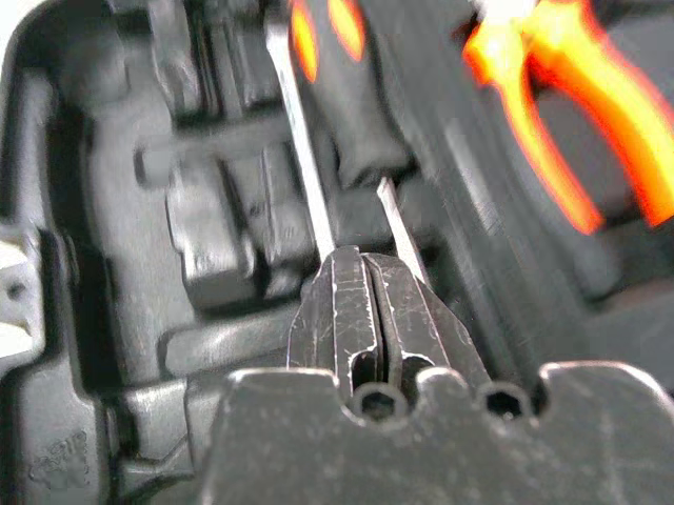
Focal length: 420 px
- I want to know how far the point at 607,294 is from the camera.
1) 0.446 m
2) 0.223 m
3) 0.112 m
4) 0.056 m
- 3) 0.112 m
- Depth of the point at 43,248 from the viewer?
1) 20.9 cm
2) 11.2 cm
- 2) 11.2 cm
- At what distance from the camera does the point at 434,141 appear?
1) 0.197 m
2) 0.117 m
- 2) 0.117 m
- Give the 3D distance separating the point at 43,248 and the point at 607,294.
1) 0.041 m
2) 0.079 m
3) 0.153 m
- 3) 0.153 m
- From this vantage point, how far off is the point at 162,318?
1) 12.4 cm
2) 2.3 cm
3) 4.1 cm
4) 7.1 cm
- 1) 12.4 cm
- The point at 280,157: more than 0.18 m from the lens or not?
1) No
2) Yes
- 1) No
